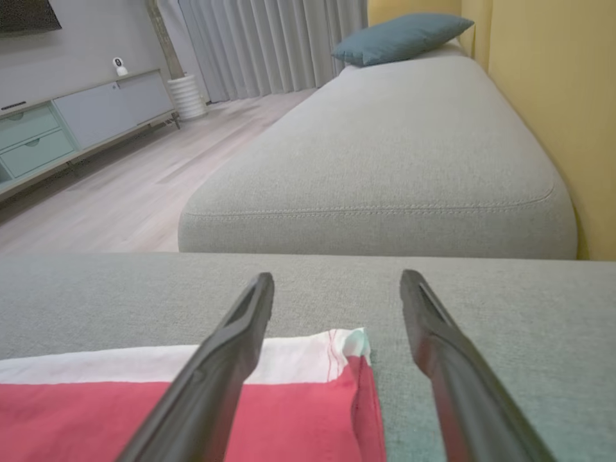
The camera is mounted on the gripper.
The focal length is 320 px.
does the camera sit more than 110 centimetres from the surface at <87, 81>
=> Yes.
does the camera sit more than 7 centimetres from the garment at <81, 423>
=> Yes.
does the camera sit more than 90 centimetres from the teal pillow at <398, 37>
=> Yes.
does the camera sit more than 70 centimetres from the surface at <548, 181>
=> No.
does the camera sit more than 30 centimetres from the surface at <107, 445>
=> No.
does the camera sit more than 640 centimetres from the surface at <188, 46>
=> No.
